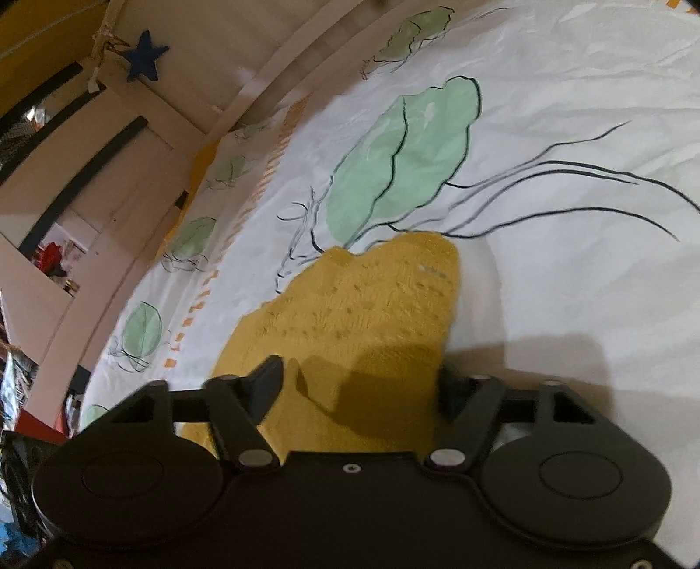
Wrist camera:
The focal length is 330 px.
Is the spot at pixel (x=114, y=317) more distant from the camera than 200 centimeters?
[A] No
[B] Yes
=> A
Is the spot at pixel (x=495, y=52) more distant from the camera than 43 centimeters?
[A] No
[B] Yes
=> A
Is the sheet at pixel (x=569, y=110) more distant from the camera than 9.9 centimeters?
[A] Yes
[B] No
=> A
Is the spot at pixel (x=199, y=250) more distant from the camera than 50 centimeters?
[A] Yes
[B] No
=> A
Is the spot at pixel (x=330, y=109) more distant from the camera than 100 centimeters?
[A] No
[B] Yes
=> A
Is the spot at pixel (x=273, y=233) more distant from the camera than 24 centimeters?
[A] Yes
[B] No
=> A
